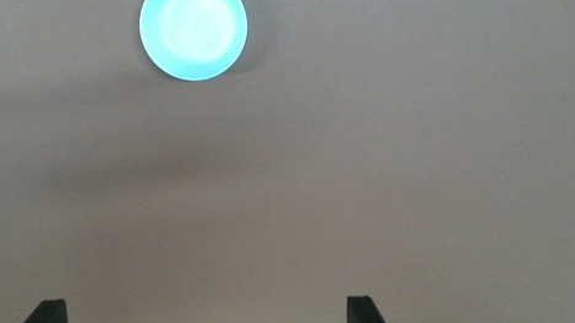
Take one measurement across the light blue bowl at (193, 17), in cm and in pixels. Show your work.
Physical size ≈ 12.1 cm
Edges: (140, 25), (246, 25)
Apparent size = 246 − 140 = 106 px
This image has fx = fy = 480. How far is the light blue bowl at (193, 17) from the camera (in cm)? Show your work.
Distance from the camera = focal length × physical size / apparent size = 480 × 12.1 / 106 = 54.8 cm
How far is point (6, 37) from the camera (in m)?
0.576
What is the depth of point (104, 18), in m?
0.566
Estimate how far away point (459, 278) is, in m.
0.644
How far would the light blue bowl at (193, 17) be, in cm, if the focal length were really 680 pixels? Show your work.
Distance from the camera = focal length × physical size / apparent size = 680 × 12.1 / 106 = 77.6 cm
